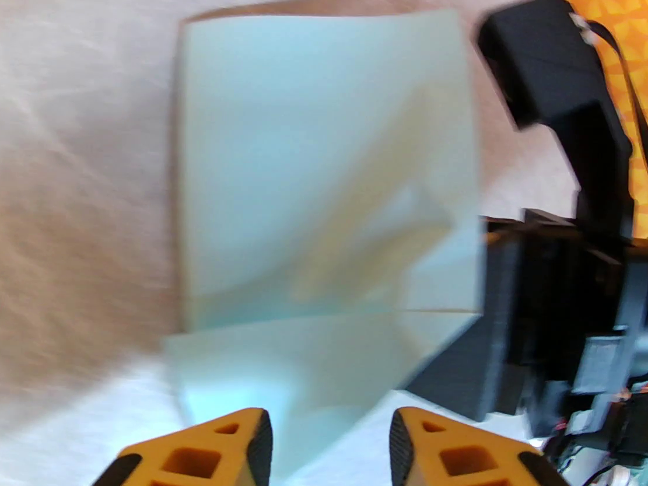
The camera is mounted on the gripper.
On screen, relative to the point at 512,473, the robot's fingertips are higher.
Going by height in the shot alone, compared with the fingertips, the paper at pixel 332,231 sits higher.
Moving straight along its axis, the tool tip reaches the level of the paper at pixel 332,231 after 3 inches.
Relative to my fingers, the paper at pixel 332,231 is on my right.
